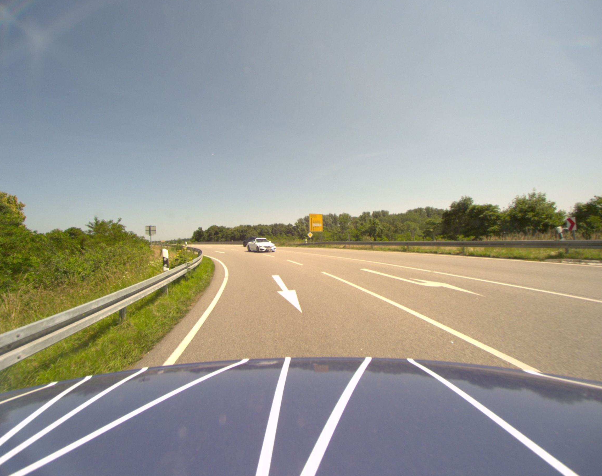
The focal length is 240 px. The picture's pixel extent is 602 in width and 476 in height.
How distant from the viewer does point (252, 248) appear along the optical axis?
2503cm

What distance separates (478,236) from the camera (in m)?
28.5

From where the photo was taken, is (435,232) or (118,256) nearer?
(118,256)

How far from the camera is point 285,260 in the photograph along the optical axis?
52.1 ft

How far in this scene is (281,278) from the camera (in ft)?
30.7

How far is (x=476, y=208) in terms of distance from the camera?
97.6 feet

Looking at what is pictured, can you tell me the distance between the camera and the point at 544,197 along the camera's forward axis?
27066 mm

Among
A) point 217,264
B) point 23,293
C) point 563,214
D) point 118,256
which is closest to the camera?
point 23,293

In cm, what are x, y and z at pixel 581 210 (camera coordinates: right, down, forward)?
(2614, -259, 2379)

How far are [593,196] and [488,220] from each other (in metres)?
7.62

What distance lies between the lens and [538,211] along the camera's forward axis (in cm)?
2579

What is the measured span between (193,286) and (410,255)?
1348 centimetres

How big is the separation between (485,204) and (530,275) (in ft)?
86.8

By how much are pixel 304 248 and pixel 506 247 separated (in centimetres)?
1940

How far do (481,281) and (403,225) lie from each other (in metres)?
34.6

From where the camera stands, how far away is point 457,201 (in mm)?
31977

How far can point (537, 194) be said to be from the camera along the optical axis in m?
27.4

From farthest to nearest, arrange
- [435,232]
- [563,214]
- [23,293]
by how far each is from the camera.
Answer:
1. [435,232]
2. [563,214]
3. [23,293]

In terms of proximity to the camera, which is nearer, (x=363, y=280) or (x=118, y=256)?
(x=363, y=280)

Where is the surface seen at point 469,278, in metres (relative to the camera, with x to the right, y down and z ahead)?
(5.41, 1.30, 8.00)

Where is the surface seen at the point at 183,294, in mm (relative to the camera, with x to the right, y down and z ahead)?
(-3284, 1564, 6418)

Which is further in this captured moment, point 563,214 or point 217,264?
point 563,214

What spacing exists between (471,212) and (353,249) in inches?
708
